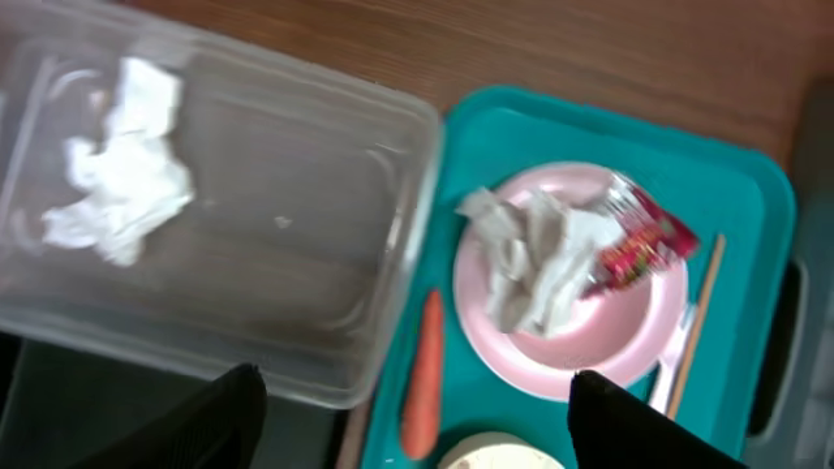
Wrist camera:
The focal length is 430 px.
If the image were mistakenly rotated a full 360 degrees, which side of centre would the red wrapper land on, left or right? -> right
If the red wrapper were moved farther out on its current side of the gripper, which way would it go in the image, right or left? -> right
